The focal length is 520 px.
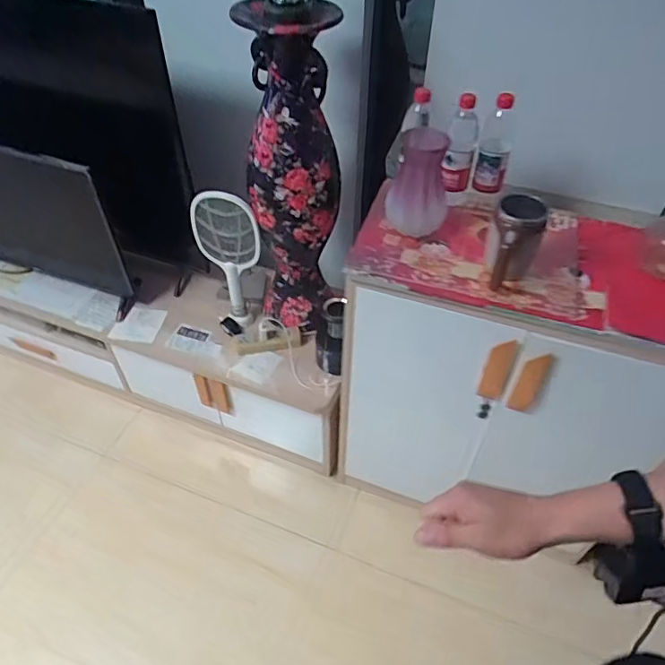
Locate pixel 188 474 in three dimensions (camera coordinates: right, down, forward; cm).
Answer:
(-44.4, 43.9, 161.4)

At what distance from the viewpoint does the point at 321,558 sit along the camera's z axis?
4.724 ft

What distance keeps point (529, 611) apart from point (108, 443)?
131.8 centimetres

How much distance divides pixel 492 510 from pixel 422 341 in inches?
22.98

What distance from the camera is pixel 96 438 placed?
1.667m

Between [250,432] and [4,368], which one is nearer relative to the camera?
[250,432]

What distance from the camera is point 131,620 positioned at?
1.318m

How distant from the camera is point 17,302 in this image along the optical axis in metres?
1.521

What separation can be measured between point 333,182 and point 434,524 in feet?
2.875

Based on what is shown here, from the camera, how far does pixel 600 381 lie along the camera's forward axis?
3.146ft

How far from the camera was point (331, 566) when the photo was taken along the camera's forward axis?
1.425 meters

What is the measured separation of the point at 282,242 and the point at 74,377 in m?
1.002

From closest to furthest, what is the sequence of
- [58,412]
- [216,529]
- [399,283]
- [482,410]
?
[399,283]
[482,410]
[216,529]
[58,412]

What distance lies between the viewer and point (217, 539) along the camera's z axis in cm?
146.2

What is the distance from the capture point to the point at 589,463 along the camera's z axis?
109.6cm

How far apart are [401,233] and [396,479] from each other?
687 millimetres

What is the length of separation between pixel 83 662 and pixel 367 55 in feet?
5.310

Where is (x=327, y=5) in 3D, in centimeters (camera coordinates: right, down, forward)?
(-0.9, -61.4, 98.3)

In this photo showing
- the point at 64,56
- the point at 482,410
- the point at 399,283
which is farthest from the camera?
the point at 64,56

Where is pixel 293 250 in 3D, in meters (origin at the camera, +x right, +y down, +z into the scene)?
(-0.096, -0.203, 1.291)

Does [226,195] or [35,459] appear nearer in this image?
[226,195]

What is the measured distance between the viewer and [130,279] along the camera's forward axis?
1.496 metres

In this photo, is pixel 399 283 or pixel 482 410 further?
pixel 482 410
